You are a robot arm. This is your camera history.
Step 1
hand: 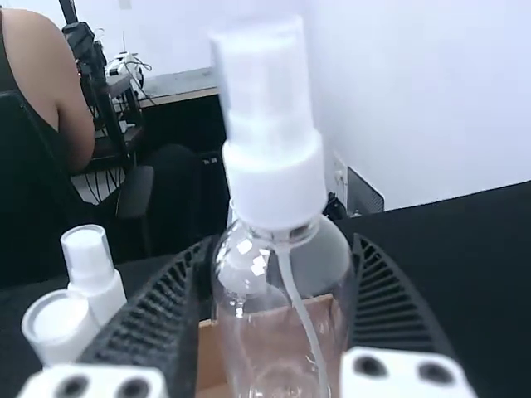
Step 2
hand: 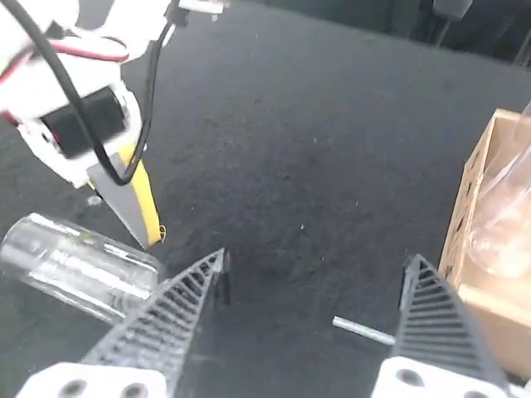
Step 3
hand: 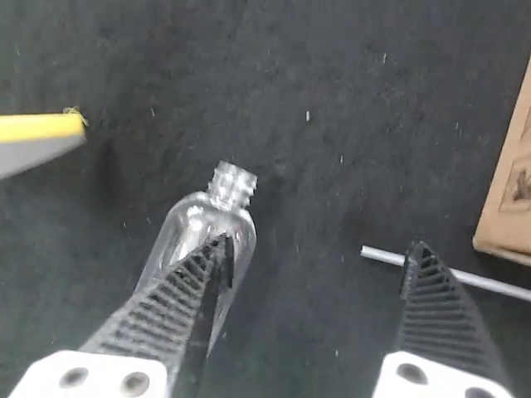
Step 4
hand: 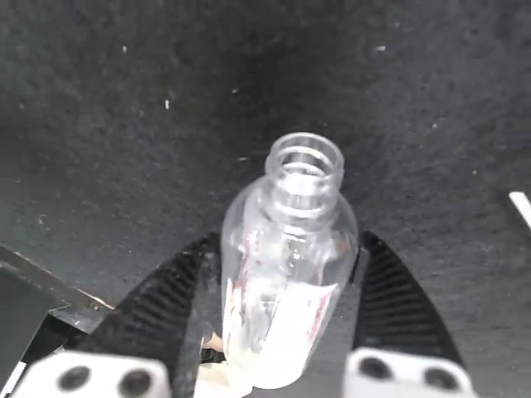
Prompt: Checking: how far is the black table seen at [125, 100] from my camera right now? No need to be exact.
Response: 111 mm.

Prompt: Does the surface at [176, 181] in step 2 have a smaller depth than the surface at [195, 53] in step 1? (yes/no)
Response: Yes.

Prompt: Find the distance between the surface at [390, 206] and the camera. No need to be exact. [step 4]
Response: 128 mm.

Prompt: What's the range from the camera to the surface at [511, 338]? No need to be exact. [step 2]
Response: 180 mm.

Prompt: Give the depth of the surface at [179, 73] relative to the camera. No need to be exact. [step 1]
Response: 1727 mm.

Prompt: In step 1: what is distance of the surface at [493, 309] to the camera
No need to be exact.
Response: 274 mm.

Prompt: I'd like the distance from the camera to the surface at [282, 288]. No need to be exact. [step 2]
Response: 227 mm.

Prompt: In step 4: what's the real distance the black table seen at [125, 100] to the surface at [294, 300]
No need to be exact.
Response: 78 mm.

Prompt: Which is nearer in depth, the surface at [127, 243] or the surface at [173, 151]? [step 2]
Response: The surface at [127, 243].

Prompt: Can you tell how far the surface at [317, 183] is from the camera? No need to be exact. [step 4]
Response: 102 mm.

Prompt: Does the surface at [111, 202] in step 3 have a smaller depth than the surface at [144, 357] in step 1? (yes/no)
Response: No.

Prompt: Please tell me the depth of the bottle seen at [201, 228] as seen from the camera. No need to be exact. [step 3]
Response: 185 mm.

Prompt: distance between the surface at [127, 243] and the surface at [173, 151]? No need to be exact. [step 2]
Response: 83 mm.

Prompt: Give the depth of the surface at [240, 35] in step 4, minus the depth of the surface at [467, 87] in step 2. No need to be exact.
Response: -249 mm.

